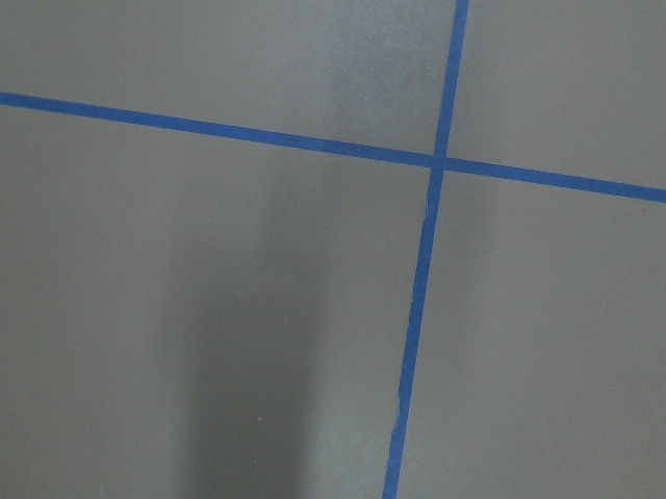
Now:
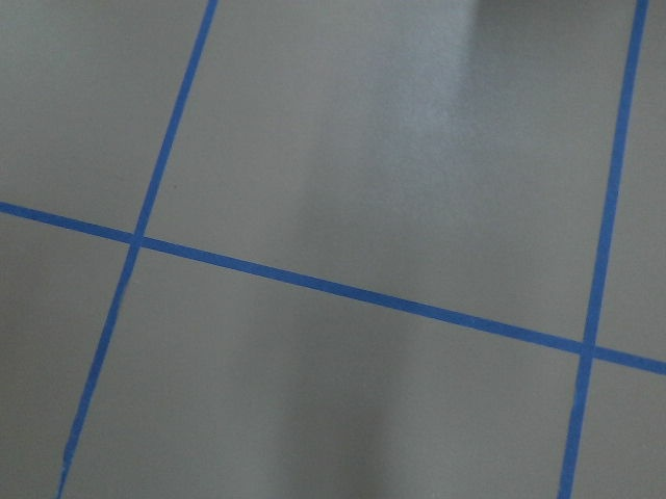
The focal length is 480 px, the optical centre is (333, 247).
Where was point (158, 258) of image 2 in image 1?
out of view
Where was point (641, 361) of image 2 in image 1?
[495, 171]
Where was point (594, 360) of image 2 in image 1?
[448, 174]
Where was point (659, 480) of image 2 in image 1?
[514, 288]
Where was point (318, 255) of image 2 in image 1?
[153, 89]
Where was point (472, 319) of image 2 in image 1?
[322, 144]
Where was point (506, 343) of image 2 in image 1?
[357, 166]
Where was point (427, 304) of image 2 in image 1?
[273, 132]
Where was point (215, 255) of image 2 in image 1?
[38, 99]
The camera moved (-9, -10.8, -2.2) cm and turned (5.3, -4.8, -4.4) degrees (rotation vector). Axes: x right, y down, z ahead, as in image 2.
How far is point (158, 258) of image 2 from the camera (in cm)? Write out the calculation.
Same point in image 1: out of view, so can't triangulate
Estimated depth ≈ 44.4 cm
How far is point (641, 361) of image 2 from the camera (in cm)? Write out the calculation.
Same point in image 1: (495, 171)
Lens distortion: small
Corrected for the turn = (495, 171) rotated by (-5.3, 4.8, 4.4) degrees = (543, 229)
Parallax in y = 229 - 361 = -132 px
Pixels from centre = 229 - 247 = -18 px
Depth = (focal length * move down - pixels from centre * move ahead) / parallax = (480 * (-10.8) - (-18) * (-2.2)) / (-132) = (-5184 - 39.6) / (-132) = -5223.6 / (-132) = 39.6 cm
